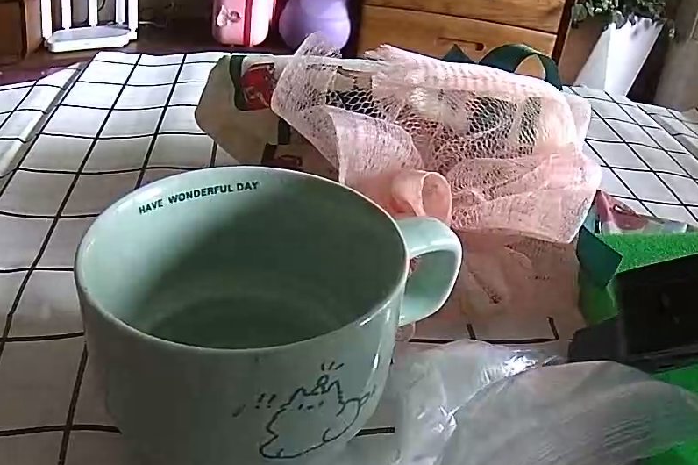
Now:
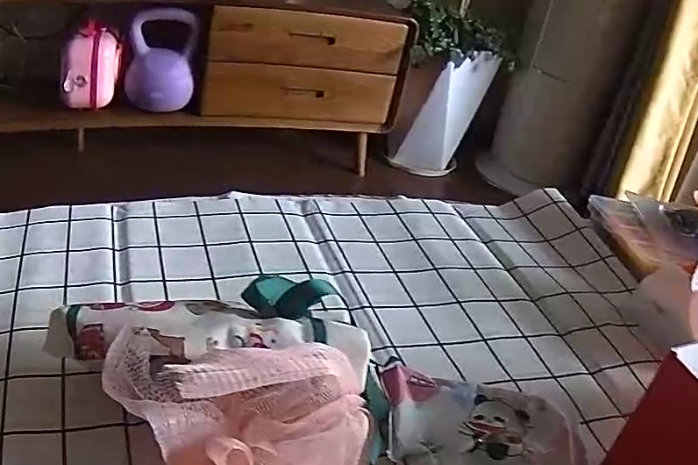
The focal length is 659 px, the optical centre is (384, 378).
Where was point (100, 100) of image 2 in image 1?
[254, 37]
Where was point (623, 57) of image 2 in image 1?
out of view
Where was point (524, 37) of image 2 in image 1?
[682, 9]
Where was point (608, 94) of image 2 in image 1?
out of view
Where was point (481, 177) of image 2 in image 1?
hidden
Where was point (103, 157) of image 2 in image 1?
hidden
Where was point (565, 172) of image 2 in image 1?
out of view
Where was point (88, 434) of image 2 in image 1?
hidden
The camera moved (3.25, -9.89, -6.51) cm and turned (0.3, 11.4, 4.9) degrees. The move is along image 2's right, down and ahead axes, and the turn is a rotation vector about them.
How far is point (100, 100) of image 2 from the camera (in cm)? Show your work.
In image 1: (254, 37)
Lens distortion: too large to triangulate
Depth by eye ≈ 139.7 cm
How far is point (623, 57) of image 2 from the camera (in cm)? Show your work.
In image 1: out of view, so can't triangulate
Depth by eye ≈ 160.7 cm
